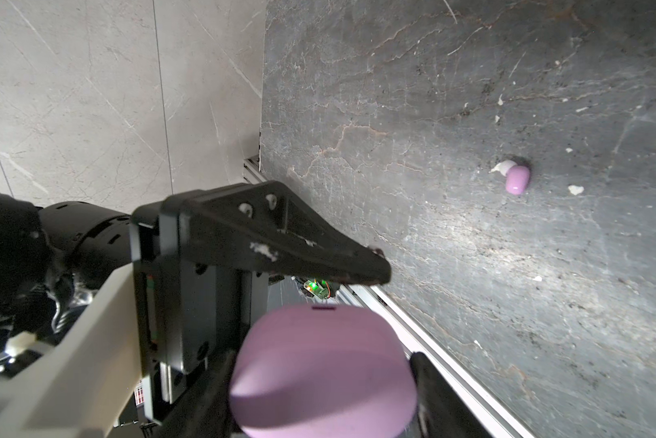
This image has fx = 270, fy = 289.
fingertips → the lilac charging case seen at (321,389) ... 0.3in
